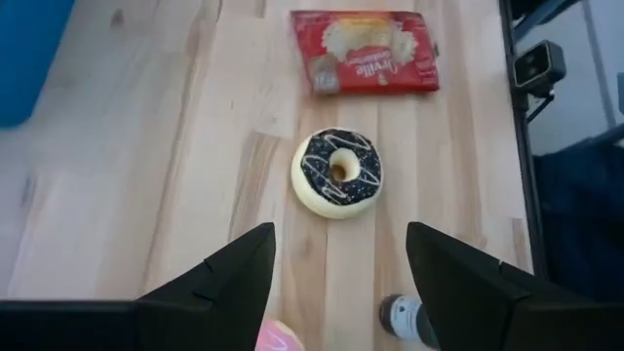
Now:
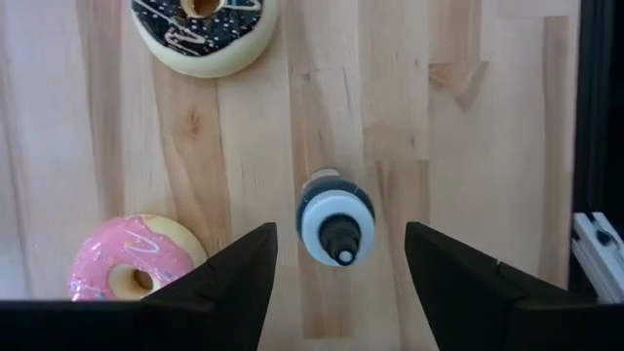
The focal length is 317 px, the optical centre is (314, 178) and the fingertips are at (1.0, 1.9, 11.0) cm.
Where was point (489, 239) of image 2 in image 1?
out of view
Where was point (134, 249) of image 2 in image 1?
[269, 346]
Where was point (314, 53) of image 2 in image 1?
[392, 218]
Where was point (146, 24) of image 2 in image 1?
[311, 179]
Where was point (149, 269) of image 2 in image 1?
out of view
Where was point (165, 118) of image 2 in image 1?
[286, 239]
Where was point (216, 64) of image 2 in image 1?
[347, 212]
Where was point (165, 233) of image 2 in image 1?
[289, 334]
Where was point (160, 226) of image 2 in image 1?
[283, 328]
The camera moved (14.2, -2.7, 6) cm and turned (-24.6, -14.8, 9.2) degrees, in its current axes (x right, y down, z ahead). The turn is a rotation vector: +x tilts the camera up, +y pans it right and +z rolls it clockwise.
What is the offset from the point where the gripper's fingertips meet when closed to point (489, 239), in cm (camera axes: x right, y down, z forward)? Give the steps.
In image 1: out of view, so can't triangulate
Depth ≈ 21.3 cm
Right of the camera = (x − centre x) × depth ÷ focal length = (489 − 314) × 21.3 ÷ 317 = 11.8 cm
Down from the camera = (y − centre y) × depth ÷ focal length = (239 − 178) × 21.3 ÷ 317 = 4.1 cm
Offset = (right, down, depth) − fingertips = (11.8, 4.1, 21.3) − (1.0, 1.9, 11.0) = (10.8, 2.2, 10.3) cm
Is that point where the fingertips would close? no
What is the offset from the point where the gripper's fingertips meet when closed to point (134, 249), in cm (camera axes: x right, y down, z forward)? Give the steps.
In image 1: (269, 346)
Lens distortion: small
Without the rotation = (269, 346) rotated by (24.6, 14.8, -9.2) degrees = (367, 195)
Shift in x = 367 − 134 = 233 px
Pixels from centre = 367 − 314 = 53 px
Depth = (focal length × move right − pixels from centre × move ahead) ÷ shift = (317 × 14.2 − 53 × 6) ÷ 233 = (4501.4 − 318) ÷ 233 = 4183.4 ÷ 233 = 18.0 cm
Right of the camera = (x − centre x) × depth ÷ focal length = (134 − 314) × 18.0 ÷ 317 = -10.2 cm
Down from the camera = (y − centre y) × depth ÷ focal length = (249 − 178) × 18.0 ÷ 317 = 4.0 cm
Offset = (right, down, depth) − fingertips = (-10.2, 4.0, 18.0) − (1.0, 1.9, 11.0) = (-11.2, 2.1, 7.0) cm
Is that point where the fingertips would close? no
